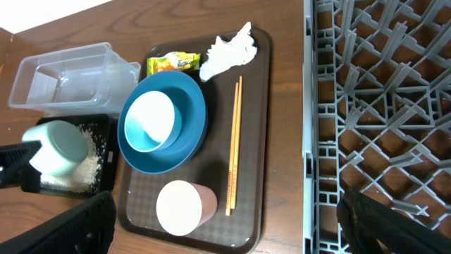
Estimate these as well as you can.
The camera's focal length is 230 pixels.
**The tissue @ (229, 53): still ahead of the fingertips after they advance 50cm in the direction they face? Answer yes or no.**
No.

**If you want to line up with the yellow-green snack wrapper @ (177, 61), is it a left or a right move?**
Left.

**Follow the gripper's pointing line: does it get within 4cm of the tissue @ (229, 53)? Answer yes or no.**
Yes.

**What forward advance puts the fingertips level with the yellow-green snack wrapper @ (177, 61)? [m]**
Around 0.435m.

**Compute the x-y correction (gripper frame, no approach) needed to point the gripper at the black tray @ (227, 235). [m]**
Right 0.006m / down 0.253m.

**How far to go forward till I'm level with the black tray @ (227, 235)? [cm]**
Around 19.9cm.

